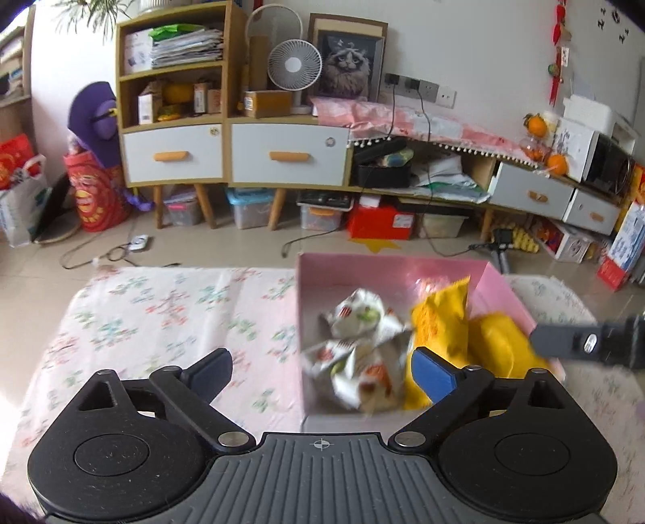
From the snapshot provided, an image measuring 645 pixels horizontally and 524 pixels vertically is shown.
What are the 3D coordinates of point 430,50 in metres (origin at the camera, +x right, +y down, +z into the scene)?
(0.413, -0.879, 0.856)

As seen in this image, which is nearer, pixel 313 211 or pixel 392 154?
pixel 392 154

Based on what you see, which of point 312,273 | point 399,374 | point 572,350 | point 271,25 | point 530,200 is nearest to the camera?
point 572,350

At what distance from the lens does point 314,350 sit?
0.207m

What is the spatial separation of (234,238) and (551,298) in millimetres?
920

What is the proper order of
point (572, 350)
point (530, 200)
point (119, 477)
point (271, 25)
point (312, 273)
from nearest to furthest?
point (119, 477) < point (572, 350) < point (312, 273) < point (271, 25) < point (530, 200)

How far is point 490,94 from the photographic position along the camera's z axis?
949mm

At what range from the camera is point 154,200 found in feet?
3.093

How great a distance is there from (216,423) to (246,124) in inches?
34.98

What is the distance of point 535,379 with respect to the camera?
0.077m

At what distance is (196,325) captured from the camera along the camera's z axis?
28.3 centimetres

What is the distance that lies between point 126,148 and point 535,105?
1.660m

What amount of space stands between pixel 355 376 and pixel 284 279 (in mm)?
184

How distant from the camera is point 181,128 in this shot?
764 mm

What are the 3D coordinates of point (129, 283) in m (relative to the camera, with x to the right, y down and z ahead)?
(-0.240, 0.006, 0.318)

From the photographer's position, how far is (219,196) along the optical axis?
39.53 inches

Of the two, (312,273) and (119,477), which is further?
(312,273)

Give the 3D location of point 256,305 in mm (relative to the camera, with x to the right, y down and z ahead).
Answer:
(-72, 28, 316)

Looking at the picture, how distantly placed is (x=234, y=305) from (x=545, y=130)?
4.658ft

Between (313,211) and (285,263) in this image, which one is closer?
(285,263)

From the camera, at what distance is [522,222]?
51.91 inches

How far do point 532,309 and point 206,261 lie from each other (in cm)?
85.1

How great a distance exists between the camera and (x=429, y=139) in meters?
0.841
